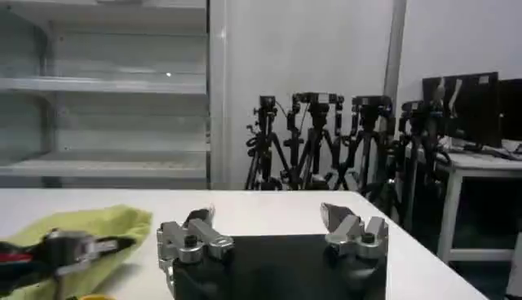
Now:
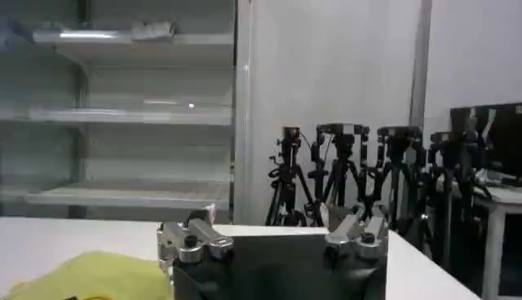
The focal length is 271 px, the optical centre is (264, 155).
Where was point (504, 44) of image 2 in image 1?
[476, 14]
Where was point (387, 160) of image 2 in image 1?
[360, 128]
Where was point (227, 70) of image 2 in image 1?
[200, 37]
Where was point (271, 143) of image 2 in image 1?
[248, 112]
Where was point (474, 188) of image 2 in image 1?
[436, 154]
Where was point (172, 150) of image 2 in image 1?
[148, 120]
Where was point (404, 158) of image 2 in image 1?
[375, 127]
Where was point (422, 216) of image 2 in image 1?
[390, 180]
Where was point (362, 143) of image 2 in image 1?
[337, 112]
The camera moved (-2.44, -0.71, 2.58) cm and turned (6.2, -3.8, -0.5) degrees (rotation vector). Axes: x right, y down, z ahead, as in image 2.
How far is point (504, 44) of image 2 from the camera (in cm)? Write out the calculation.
Same point in image 1: (476, 14)
Lens distortion: small
Corrected for the turn = (476, 14) rotated by (-6.2, 3.8, 0.5) degrees = (496, 45)
Shift in x = 496 - 504 = -8 px, too small to triangulate
Depth by eye ~ 168.6 cm
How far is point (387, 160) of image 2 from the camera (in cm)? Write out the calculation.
Same point in image 1: (360, 128)
Lens distortion: small
Corrected for the turn = (360, 128) rotated by (-6.2, 3.8, 0.5) degrees = (380, 158)
Shift in x = 380 - 387 = -7 px, too small to triangulate
Depth by eye ~ 146.4 cm
